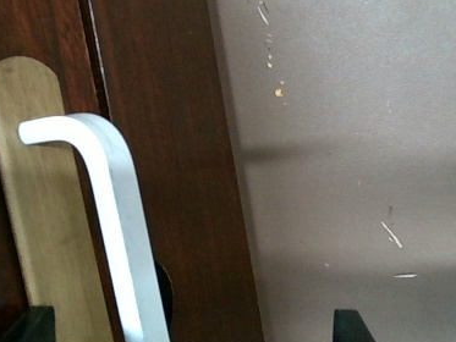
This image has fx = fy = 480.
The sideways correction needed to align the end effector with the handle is 0.024m to the left.
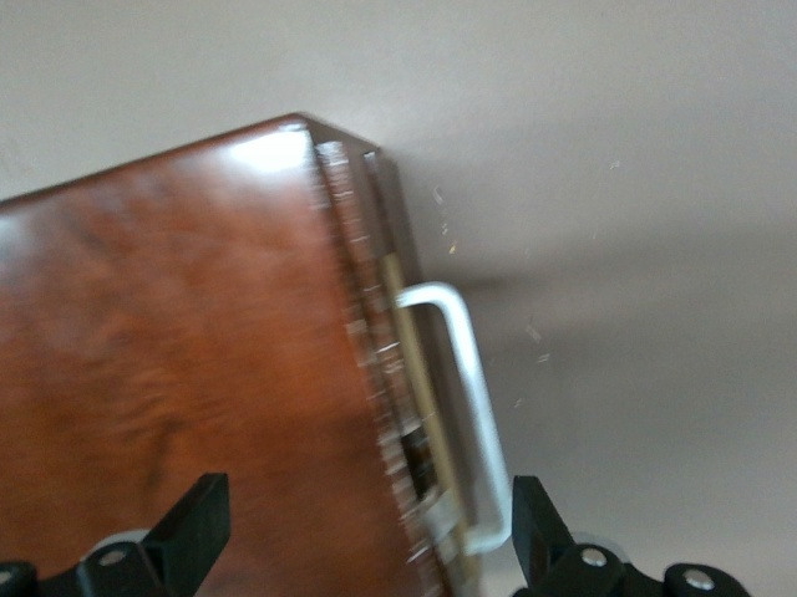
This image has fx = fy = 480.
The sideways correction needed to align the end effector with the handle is 0.059m to the right.
